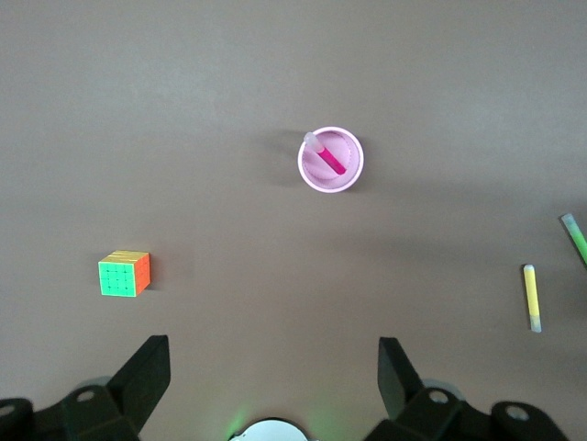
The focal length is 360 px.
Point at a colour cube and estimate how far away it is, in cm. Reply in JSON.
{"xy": [125, 271], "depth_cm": 57.6}
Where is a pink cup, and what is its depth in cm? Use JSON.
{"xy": [323, 176], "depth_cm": 57.8}
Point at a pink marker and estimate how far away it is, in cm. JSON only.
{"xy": [310, 140], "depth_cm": 46.8}
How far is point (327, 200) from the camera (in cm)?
59.5
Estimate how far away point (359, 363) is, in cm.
67.1
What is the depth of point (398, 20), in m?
0.524
